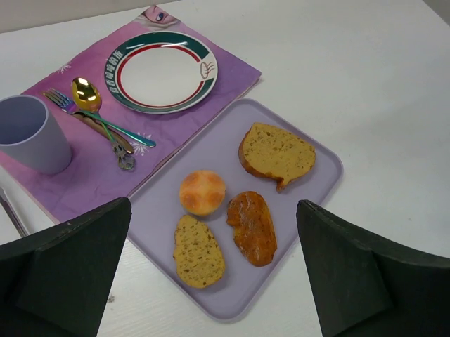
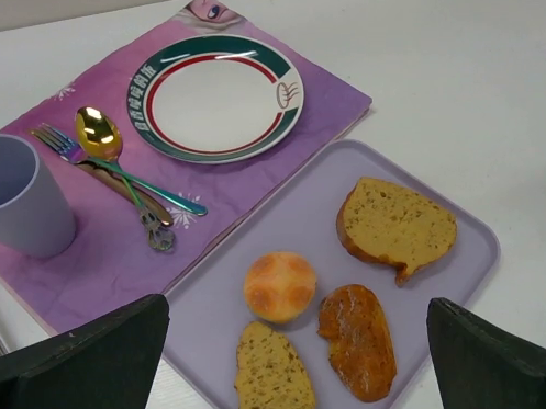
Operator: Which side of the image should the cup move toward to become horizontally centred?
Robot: right
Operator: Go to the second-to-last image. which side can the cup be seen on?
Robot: left
